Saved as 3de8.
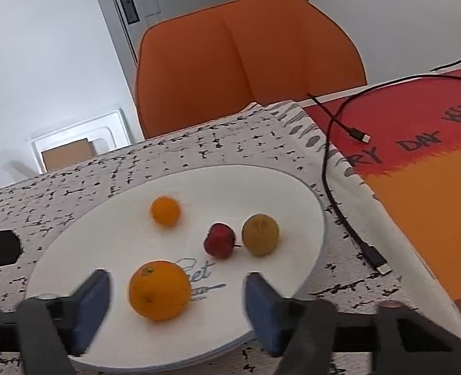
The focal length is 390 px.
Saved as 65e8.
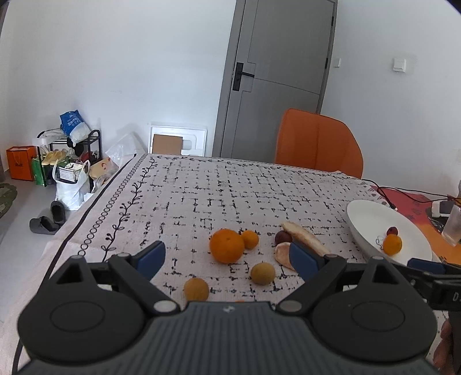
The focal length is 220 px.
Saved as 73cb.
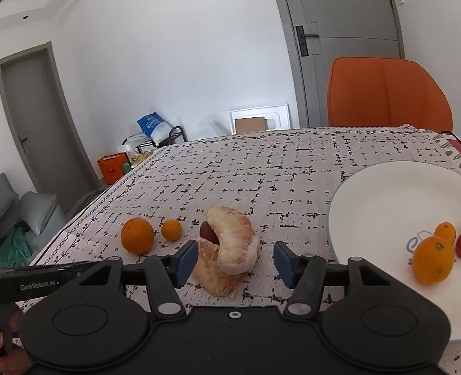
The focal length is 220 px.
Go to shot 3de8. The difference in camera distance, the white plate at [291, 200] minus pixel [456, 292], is 69 millimeters.
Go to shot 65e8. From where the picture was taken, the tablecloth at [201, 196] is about 381 millimeters away.
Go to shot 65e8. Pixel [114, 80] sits 1413 millimeters from the camera.
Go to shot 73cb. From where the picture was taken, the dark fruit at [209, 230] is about 215 millimeters away.
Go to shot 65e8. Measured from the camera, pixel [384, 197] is 515 millimeters away.
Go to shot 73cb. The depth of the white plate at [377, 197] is 191 millimeters.
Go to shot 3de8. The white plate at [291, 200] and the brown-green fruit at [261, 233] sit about 35 millimeters from each other.
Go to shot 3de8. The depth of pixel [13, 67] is 1577 millimeters.
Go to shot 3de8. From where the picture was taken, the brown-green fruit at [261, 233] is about 262 millimeters away.
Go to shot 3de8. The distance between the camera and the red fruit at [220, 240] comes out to 273 millimeters.
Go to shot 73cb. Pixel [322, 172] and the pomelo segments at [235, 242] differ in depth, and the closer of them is the pomelo segments at [235, 242].
